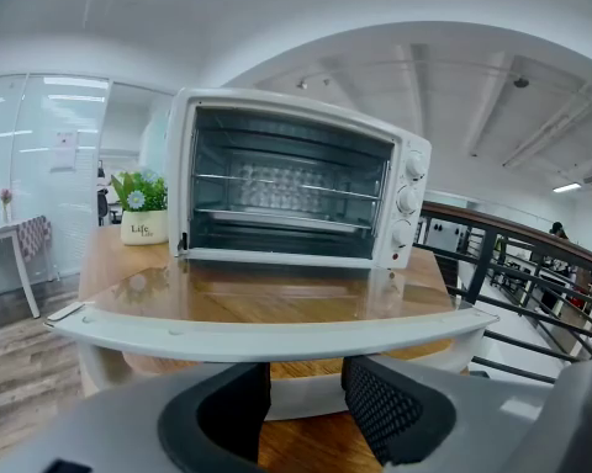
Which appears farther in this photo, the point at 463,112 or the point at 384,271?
the point at 463,112

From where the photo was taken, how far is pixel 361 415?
7.0cm

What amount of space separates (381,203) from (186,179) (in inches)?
12.23

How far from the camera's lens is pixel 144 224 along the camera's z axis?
0.364 m

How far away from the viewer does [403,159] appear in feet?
0.912

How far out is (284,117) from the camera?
25.5cm

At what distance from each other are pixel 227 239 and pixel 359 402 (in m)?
0.276

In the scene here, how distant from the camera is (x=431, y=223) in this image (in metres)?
5.941

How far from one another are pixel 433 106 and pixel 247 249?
4.886 metres

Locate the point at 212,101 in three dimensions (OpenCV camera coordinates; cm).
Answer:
(-11.8, -19.0, 22.6)

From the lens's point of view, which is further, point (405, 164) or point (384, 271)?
point (384, 271)

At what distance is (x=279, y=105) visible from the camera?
238mm

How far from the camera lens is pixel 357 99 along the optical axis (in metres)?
3.436

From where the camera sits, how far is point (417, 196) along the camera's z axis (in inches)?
11.49

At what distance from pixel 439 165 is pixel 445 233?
9.184 feet

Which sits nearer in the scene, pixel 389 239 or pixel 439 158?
pixel 389 239

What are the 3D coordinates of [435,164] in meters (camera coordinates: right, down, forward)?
(3.919, -2.178, 4.385)
